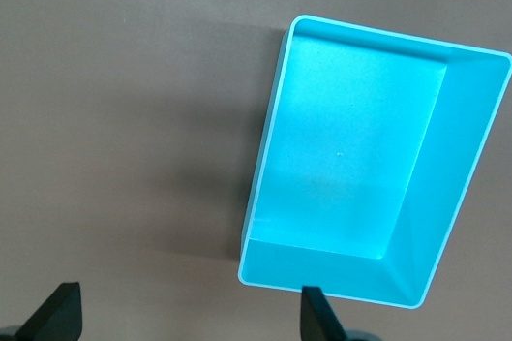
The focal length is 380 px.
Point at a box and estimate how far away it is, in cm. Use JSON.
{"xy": [361, 167], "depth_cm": 52.9}
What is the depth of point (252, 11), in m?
0.470
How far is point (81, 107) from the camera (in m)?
0.503
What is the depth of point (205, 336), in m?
0.609
